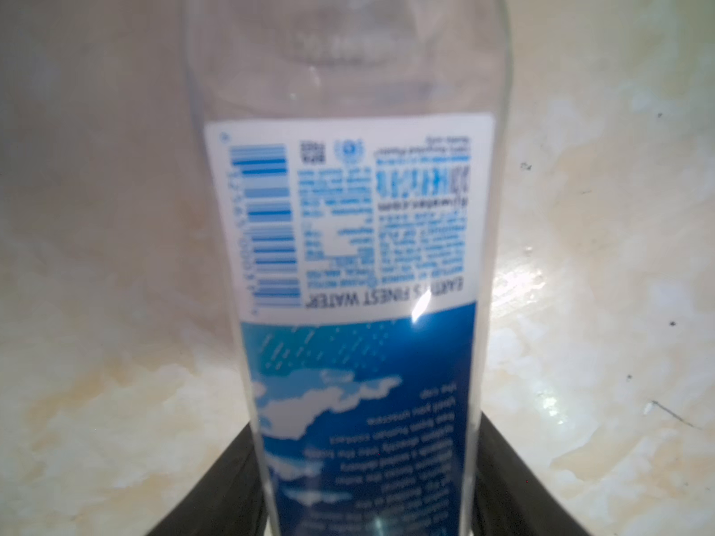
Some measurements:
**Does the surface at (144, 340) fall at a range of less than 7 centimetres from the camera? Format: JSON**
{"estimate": false}

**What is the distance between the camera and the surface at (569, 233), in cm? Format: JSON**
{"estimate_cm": 10.3}

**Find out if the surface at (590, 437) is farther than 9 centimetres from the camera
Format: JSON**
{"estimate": true}

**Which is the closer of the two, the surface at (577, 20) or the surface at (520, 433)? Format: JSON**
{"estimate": "surface at (577, 20)"}

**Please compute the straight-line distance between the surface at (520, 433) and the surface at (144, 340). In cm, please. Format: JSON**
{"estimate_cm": 16.1}

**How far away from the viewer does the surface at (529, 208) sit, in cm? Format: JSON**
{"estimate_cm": 9.9}

